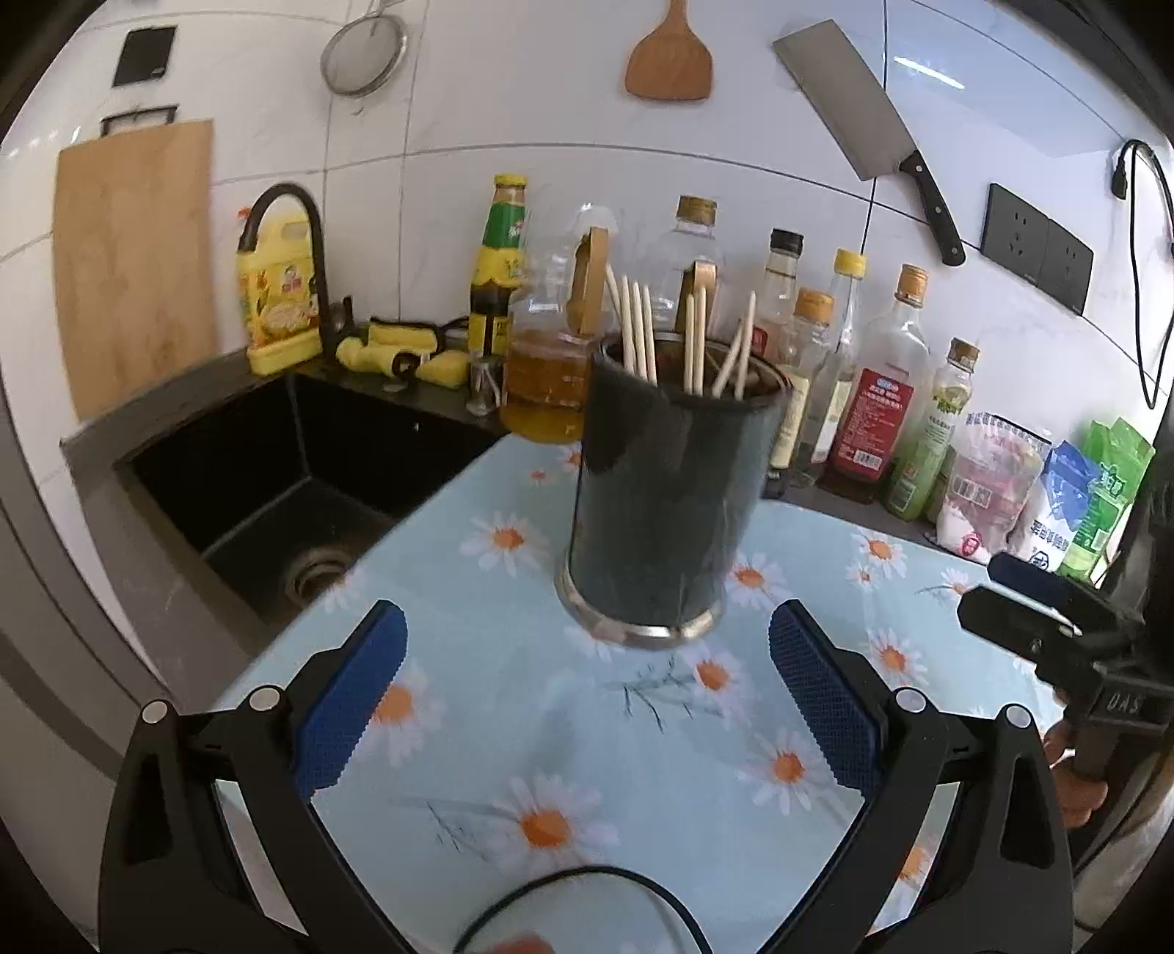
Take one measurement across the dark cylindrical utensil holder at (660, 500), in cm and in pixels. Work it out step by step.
True span ≈ 9.3 cm
Opposite edges: (580, 473), (751, 510)
Apparent span = sqrt((751 - 580)^2 + (510 - 473)^2) = 175 px
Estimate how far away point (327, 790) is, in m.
0.157
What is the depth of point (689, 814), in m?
0.175
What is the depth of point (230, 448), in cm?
50.2
